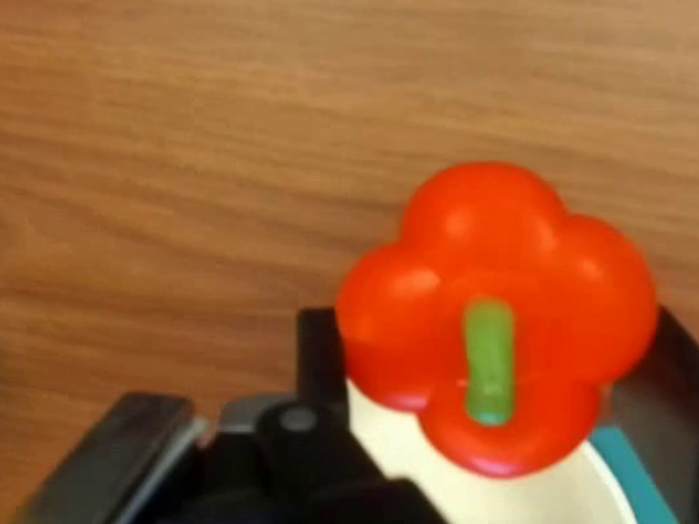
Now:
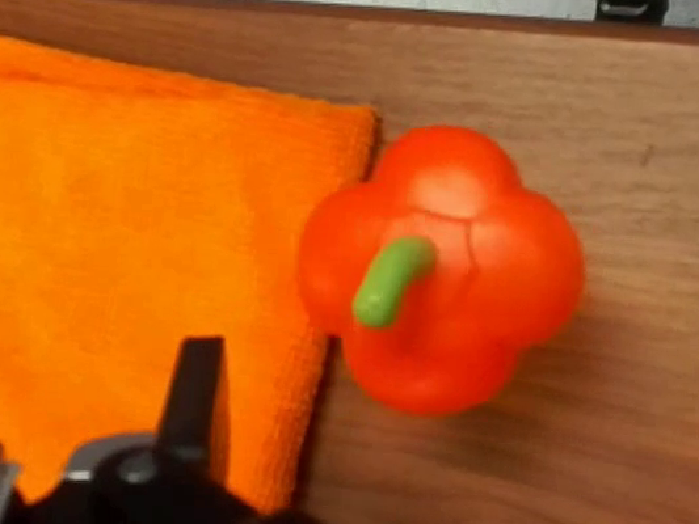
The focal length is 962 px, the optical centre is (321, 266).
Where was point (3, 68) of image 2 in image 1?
out of view
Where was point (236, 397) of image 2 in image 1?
out of view
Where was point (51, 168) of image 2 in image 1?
out of view
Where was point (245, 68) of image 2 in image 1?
out of view
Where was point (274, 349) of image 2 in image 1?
out of view
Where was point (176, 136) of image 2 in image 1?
out of view
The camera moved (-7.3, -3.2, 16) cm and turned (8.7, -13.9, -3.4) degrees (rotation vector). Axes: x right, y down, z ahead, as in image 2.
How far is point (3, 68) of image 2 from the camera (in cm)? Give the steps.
Match in image 1: out of view, so can't triangulate
Depth ≈ 27.1 cm
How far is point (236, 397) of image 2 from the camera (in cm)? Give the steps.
Match in image 1: out of view, so can't triangulate
Depth ≈ 23.1 cm
